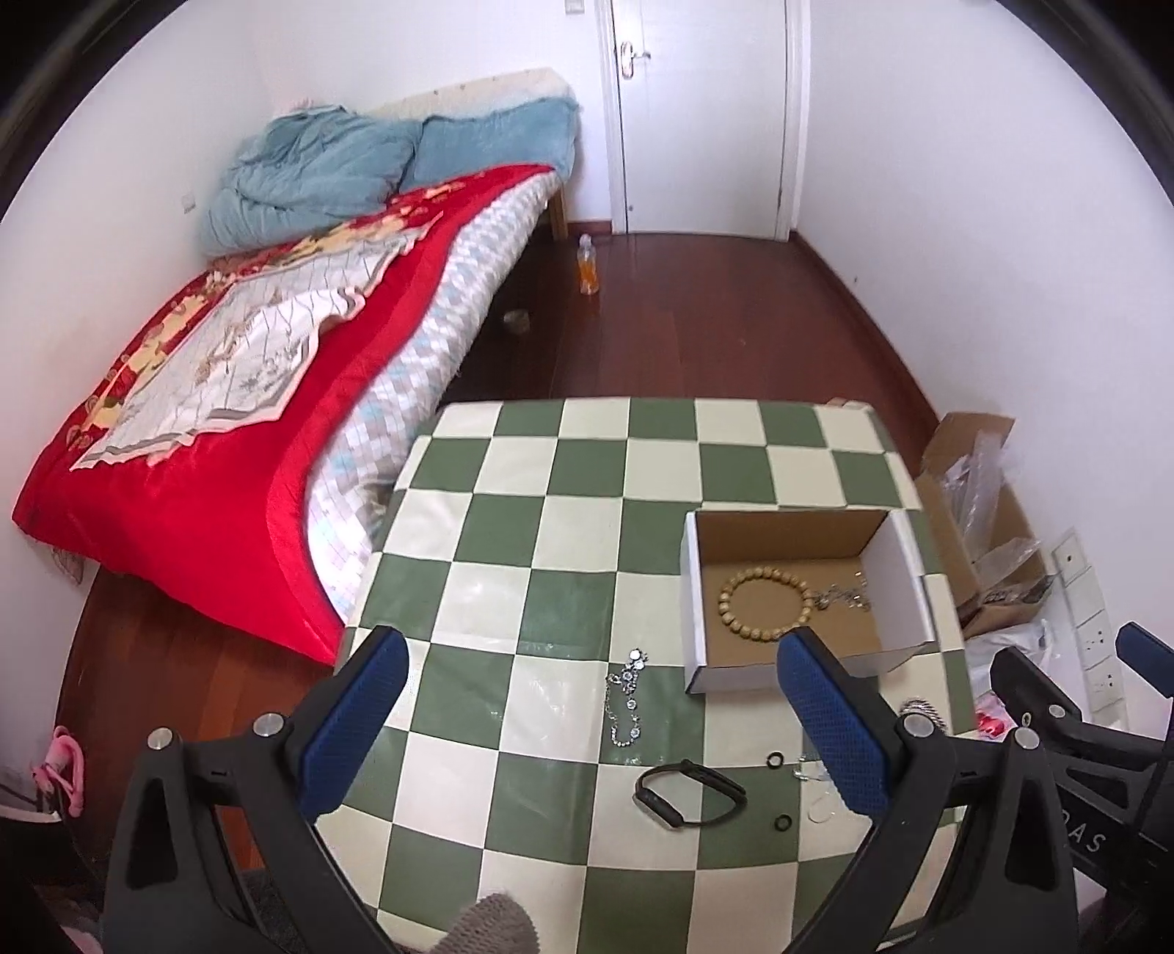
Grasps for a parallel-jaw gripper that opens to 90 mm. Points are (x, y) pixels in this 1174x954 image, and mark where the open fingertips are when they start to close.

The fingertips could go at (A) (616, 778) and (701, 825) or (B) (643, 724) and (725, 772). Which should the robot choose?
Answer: A

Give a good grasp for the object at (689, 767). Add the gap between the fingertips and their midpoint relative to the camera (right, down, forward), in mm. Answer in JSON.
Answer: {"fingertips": [[667, 749], [683, 839]], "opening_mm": 71, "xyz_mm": [60, 209, 264]}

